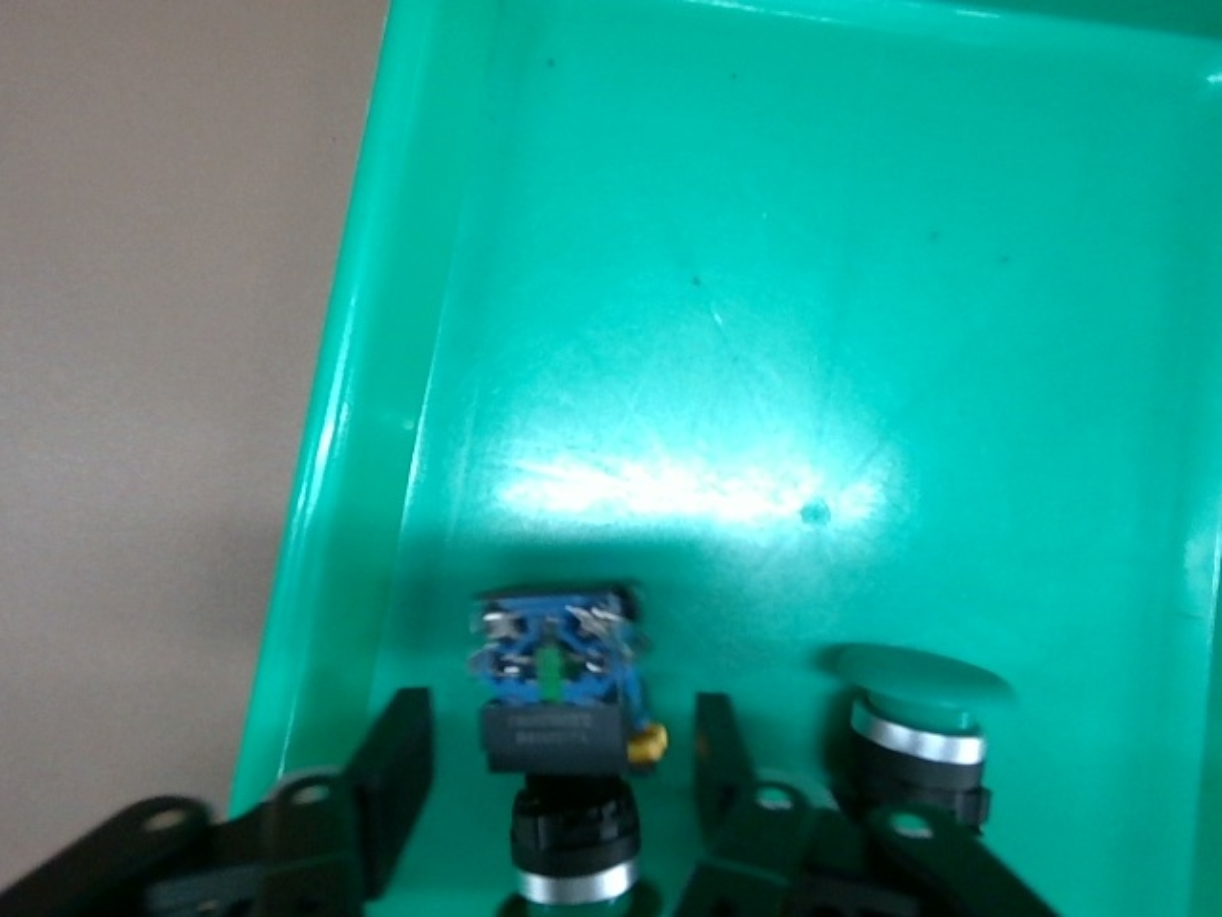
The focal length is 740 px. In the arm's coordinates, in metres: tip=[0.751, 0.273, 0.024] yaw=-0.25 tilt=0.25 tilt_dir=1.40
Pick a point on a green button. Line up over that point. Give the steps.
Green button: pixel (556, 669)
Where the gripper would land: (567, 730)
Offset right in the picture ≈ -0.001 m
Offset up in the picture ≈ 0.015 m
Picture right, in the arm's axes = (cos(yaw), sin(yaw)) = (cos(-0.25), sin(-0.25)) = (0.969, -0.247)
Picture up, in the arm's axes = (-sin(yaw), cos(yaw)) = (0.247, 0.969)
Move = offset right × picture right + offset up × picture up = -0.001 × (0.969, -0.247) + 0.015 × (0.247, 0.969) = (0.003, 0.015) m
Goal = tip + move = (0.751, 0.273) + (0.003, 0.015) = (0.754, 0.288) m
Distance to move = √(0.003² + 0.015²) = 0.015 m
Lined up already (within 0.02 m)? 0.015 < 0.02, so yes
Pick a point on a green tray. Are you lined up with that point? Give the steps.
Green tray: pixel (631, 287)
Where the gripper would land: (567, 730)
Offset right in the picture ≈ 0.016 m
Offset up in the picture ≈ 0.110 m
Picture right, in the arm's axes = (cos(yaw), sin(yaw)) = (cos(-0.25), sin(-0.25)) = (0.969, -0.247)
Picture up, in the arm's axes = (-sin(yaw), cos(yaw)) = (0.247, 0.969)
Move = offset right × picture right + offset up × picture up = 0.016 × (0.969, -0.247) + 0.110 × (0.247, 0.969) = (0.043, 0.103) m
Goal = tip + move = (0.751, 0.273) + (0.043, 0.103) = (0.794, 0.376) m
Distance to move = √(0.043² + 0.103²) = 0.112 m
Lined up (within 0.02 m)? 0.112 ≥ 0.02, so no
